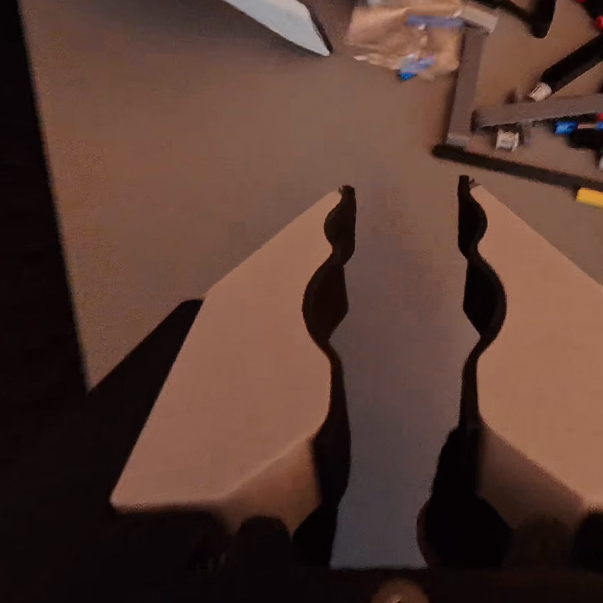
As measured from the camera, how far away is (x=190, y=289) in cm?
20.4

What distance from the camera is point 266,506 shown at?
0.234 ft

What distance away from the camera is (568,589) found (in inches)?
1.98

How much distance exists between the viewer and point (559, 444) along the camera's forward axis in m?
0.066

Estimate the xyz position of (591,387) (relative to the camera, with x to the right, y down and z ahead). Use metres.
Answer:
(0.042, 0.012, 0.072)

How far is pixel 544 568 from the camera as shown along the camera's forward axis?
2.19 inches

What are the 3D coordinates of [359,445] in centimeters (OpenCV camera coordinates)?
(2.2, 4.6, 18.3)

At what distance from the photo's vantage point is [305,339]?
0.286ft

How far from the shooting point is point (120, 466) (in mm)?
74

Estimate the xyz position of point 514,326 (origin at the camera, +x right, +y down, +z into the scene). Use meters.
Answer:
(0.035, 0.004, 0.083)

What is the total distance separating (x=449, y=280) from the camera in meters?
0.188

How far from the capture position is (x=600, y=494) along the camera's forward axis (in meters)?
0.061
